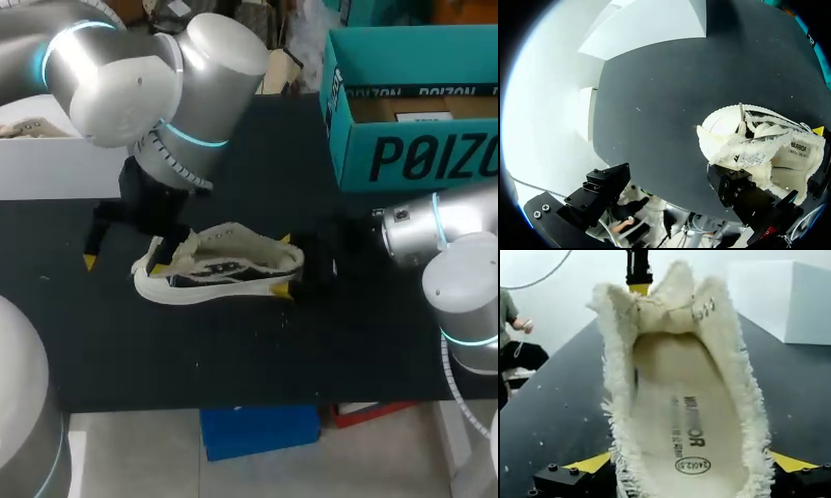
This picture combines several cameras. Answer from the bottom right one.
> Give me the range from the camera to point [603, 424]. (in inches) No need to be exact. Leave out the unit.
6
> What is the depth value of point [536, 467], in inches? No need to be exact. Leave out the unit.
5
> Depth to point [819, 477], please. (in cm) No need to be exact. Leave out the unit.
6
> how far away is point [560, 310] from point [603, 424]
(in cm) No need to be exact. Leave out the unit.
162
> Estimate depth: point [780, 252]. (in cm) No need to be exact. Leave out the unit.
122
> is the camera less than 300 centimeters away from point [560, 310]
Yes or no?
Yes
